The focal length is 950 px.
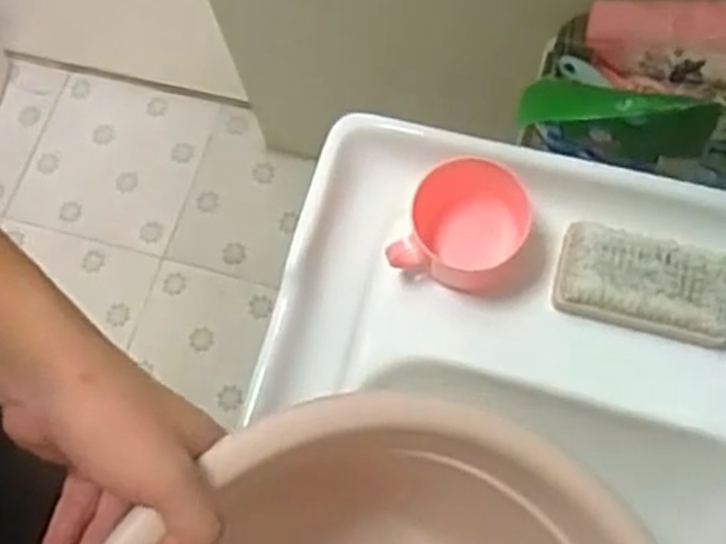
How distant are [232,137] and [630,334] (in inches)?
42.67

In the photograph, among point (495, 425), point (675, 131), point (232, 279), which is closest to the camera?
point (495, 425)

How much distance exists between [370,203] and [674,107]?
0.227m

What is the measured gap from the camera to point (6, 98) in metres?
1.673

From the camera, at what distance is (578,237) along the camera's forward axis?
25.22 inches

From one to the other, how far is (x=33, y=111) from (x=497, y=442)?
1.395 m

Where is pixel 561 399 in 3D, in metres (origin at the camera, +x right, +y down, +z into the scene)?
(0.138, 0.088, 0.671)

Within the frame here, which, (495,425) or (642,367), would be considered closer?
(495,425)

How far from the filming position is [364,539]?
2.000 feet

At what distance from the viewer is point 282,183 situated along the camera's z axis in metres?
1.583

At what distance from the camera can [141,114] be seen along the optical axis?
1656 millimetres

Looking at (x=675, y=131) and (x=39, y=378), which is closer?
(x=39, y=378)

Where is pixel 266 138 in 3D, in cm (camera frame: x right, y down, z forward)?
(-16.6, -23.0, 161.4)

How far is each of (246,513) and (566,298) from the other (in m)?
0.246

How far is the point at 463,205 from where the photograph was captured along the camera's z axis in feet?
2.083

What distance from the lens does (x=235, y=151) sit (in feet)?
5.306

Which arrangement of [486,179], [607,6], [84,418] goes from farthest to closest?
1. [607,6]
2. [486,179]
3. [84,418]

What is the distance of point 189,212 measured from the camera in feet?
5.185

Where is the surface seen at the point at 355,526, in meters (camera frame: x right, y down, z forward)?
(-0.004, 0.156, 0.610)

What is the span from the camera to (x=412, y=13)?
3.506 ft

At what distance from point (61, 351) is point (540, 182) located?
0.372 metres

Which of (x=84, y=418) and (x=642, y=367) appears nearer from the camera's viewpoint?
(x=84, y=418)

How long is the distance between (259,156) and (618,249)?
105.0 centimetres
